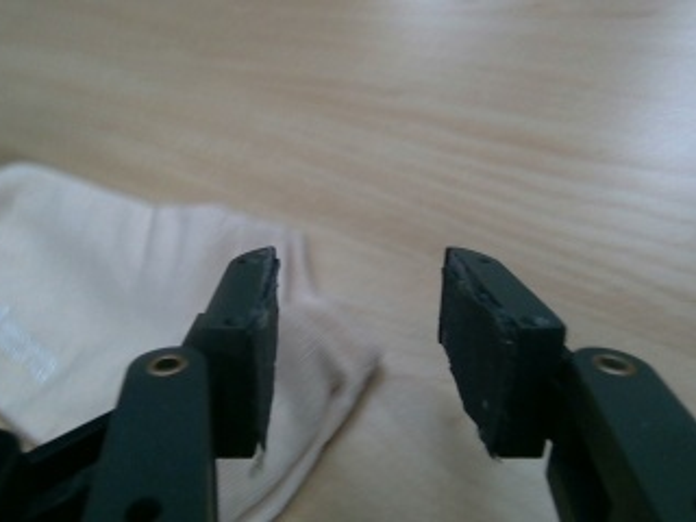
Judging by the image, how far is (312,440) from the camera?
0.409 feet

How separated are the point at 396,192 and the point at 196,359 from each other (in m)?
0.13

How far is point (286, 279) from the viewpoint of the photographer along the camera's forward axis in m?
0.16

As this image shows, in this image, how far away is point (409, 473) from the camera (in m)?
0.12

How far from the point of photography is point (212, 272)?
13.9 centimetres

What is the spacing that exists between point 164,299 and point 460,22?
8.18 inches

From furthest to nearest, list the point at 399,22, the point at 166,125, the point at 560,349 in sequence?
the point at 399,22, the point at 166,125, the point at 560,349

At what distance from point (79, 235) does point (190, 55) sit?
0.14 metres

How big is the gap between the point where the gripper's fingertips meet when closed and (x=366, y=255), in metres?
0.05

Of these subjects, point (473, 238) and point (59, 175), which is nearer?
point (473, 238)

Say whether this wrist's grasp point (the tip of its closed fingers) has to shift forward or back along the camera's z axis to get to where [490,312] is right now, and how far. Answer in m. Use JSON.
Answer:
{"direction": "back", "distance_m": 0.036}

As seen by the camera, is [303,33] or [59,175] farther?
[303,33]

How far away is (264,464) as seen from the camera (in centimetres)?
12.2

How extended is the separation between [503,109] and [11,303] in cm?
20.6

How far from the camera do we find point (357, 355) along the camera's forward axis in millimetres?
138

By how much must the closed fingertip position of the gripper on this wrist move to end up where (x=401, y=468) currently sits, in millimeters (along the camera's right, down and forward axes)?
(10, 45, 5)

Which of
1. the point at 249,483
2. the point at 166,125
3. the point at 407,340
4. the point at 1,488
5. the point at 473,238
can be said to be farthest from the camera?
the point at 166,125

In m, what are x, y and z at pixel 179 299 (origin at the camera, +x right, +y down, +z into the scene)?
(-0.050, 0.011, 0.138)

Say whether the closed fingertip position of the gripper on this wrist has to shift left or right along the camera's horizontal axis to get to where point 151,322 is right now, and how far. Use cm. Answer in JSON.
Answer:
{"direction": "left", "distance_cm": 6.2}

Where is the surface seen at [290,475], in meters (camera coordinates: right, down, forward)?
(-0.015, 0.055, 0.120)

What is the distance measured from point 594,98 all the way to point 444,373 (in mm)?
137

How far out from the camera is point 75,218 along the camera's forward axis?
0.603 ft

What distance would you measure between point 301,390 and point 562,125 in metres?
0.14

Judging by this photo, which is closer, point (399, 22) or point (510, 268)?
point (510, 268)

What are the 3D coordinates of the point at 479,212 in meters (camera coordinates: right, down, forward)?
(0.045, -0.017, 0.167)

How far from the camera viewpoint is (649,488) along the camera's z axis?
0.161ft

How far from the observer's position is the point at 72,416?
121mm
